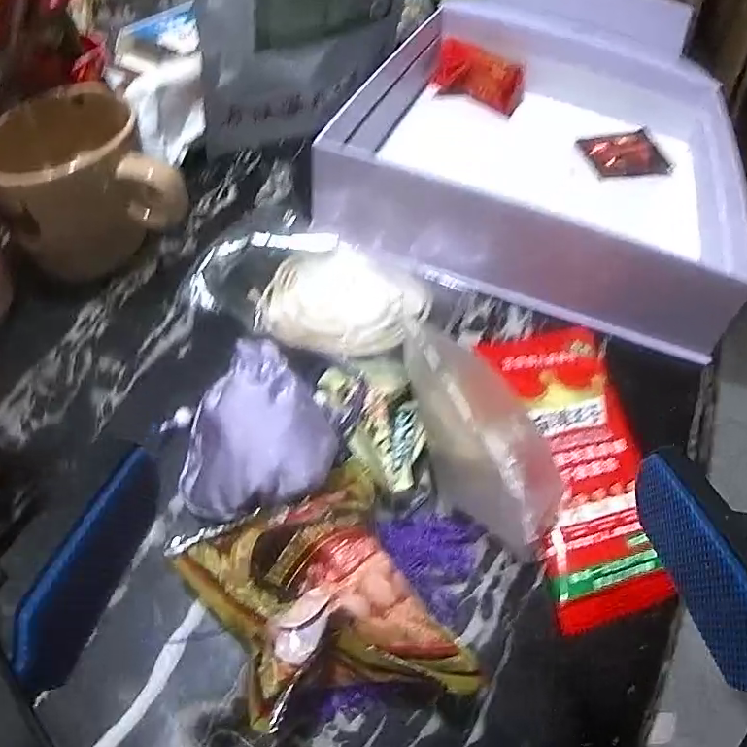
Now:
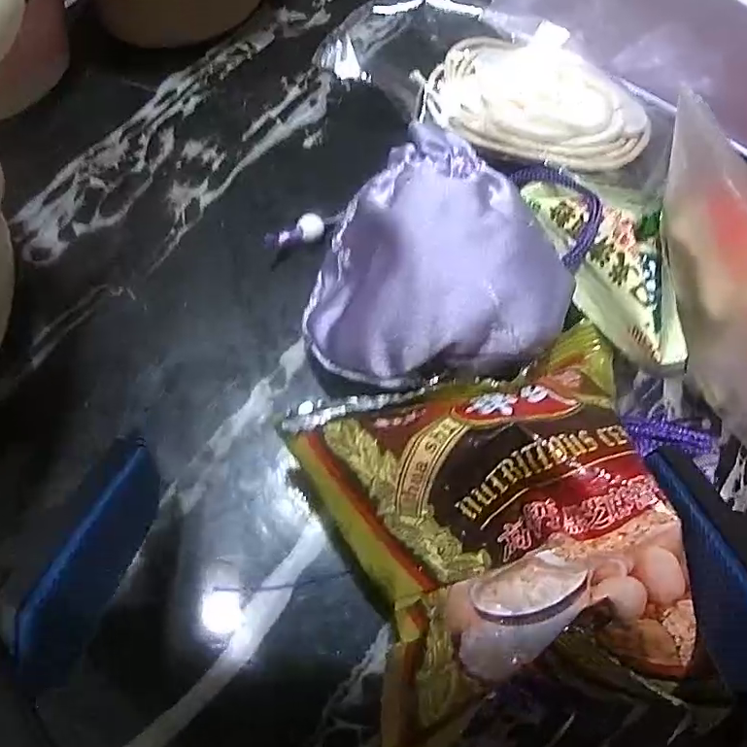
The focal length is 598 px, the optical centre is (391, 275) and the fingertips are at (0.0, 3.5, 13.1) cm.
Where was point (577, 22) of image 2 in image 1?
[377, 225]
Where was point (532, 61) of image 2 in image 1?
[334, 271]
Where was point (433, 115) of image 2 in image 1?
[262, 324]
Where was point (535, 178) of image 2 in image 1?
[330, 365]
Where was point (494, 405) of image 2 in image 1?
[277, 518]
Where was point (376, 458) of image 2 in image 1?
[218, 559]
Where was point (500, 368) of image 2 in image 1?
[291, 499]
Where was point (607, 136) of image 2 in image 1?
[383, 326]
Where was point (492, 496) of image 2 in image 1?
[286, 568]
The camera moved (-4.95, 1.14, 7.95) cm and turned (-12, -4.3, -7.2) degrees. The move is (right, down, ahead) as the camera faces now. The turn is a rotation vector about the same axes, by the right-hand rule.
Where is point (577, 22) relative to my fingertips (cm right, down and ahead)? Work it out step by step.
Match in image 1: (377, 225)
Lens distortion: too large to triangulate
Depth by eye ≈ 20.4 cm
Right of the camera ≈ 7.0 cm
Down from the camera ≈ -9.6 cm
Offset = (right, down, depth) - fingertips = (7.0, -9.6, 20.4) - (0.0, 3.5, 13.1) = (7.0, -13.1, 7.3) cm
Would closing now pinch that exact spot? no
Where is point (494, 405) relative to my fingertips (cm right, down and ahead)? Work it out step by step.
Match in image 1: (277, 518)
Lens distortion: too large to triangulate
Depth by eye ≈ 11.3 cm
Right of the camera = (x - centre x) × depth / focal length = (494 - 391) × 11.3 / 598 = 1.9 cm
Down from the camera = (y - centre y) × depth / focal length = (405 - 275) × 11.3 / 598 = 2.5 cm
Offset = (right, down, depth) - fingertips = (1.9, 2.5, 11.3) - (0.0, 3.5, 13.1) = (1.9, -1.0, -1.8) cm
Would closing now pinch that exact spot? maybe
